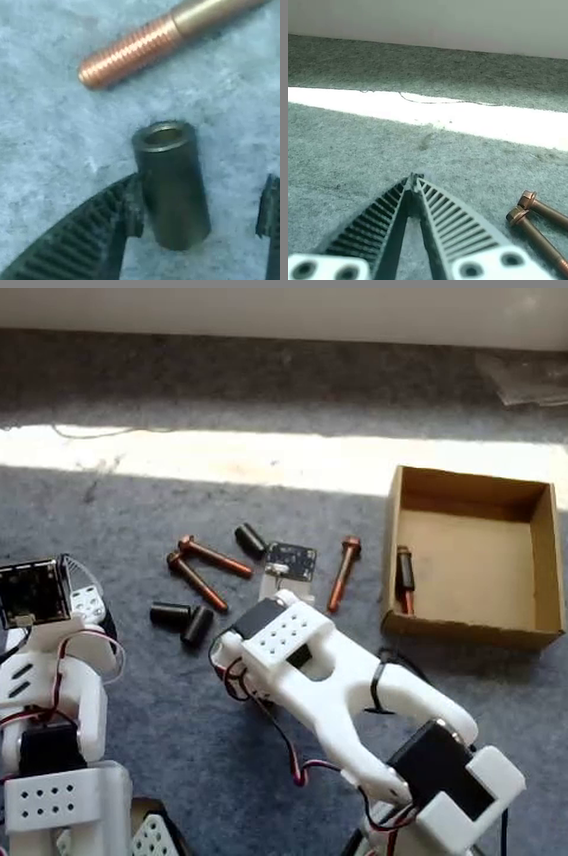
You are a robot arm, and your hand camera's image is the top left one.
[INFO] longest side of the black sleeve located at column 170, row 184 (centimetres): 4
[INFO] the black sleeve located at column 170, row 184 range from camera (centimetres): 10
